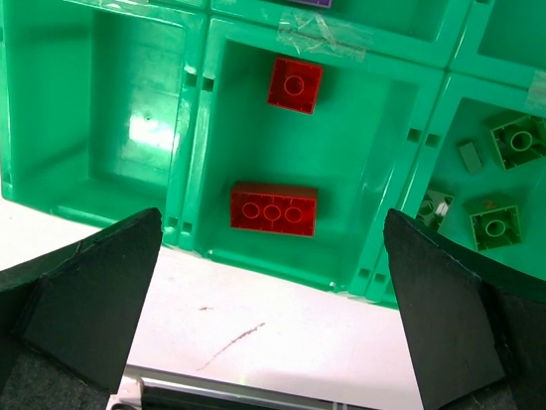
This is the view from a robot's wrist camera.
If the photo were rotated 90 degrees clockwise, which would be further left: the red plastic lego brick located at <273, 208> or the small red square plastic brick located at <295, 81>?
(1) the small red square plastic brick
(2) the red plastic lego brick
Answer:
2
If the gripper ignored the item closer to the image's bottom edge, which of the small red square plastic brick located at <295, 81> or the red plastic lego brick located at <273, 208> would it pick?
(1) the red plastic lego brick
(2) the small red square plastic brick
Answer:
2
